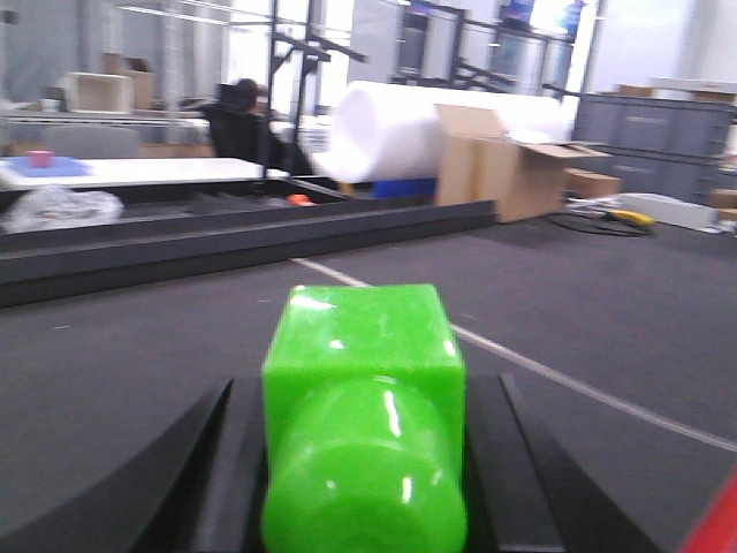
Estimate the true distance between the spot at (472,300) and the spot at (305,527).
Straight line: 105.5 cm.
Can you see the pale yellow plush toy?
No
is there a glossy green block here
Yes
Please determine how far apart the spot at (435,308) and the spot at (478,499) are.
Looks like 4.2 cm.
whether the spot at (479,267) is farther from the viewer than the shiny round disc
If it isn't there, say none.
none
